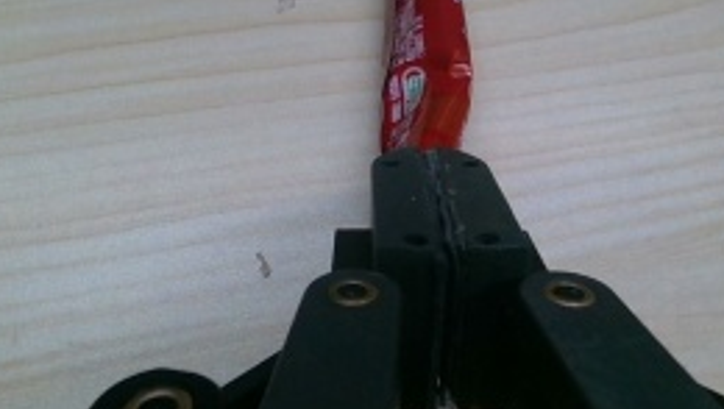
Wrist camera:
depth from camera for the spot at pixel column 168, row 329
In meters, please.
0.117
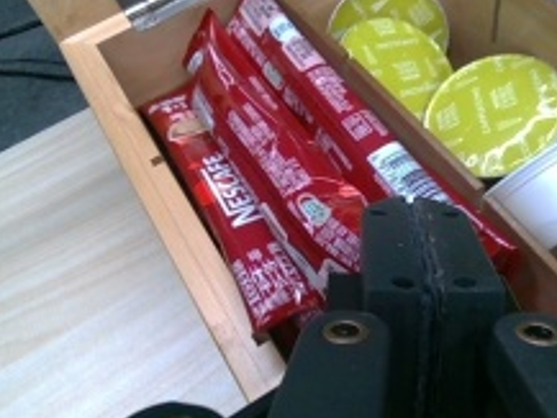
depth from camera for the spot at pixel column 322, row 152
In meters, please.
0.176
